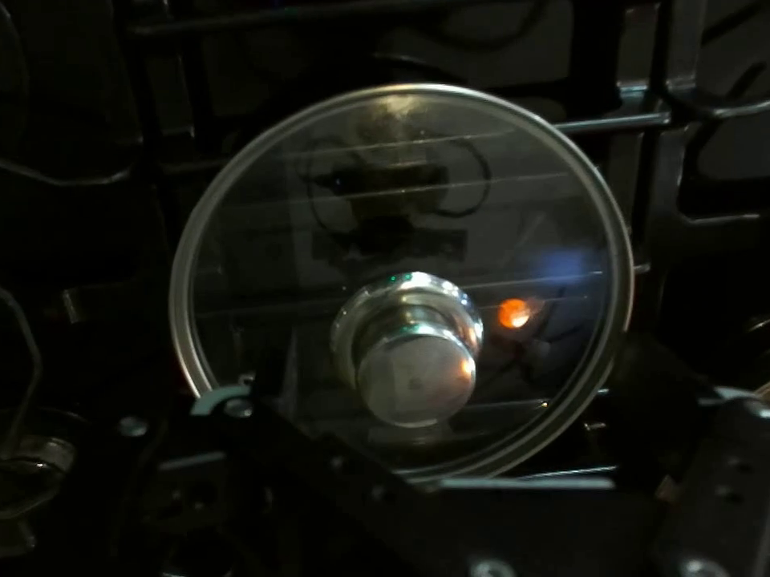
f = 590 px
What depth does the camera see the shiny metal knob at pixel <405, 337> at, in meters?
I'd say 0.21 meters.
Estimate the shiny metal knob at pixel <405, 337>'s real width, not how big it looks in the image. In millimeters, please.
Just about 55 millimeters.
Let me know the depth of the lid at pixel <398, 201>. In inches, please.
9 inches, roughly.
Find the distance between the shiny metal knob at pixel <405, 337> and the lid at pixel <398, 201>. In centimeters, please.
I get 6 centimeters.
